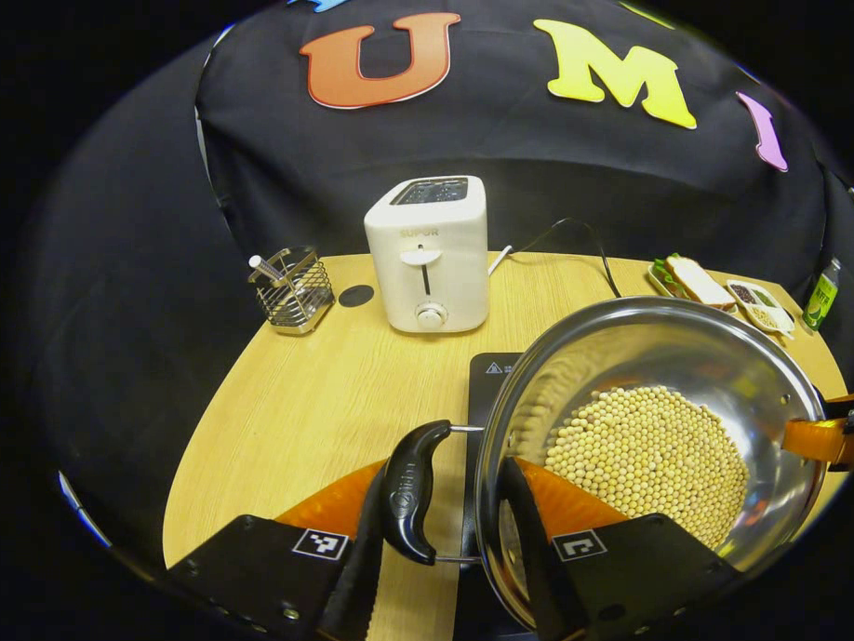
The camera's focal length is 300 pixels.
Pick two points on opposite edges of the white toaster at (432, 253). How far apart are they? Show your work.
Real size ~ 10.6 cm
Opposite edges: (373, 256), (487, 252)
Apparent size = sqrt((487 - 373)**2 + (256 - 252)**2) = 114 px
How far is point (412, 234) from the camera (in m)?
0.239
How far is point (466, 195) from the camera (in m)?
0.268
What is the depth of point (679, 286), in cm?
36.0
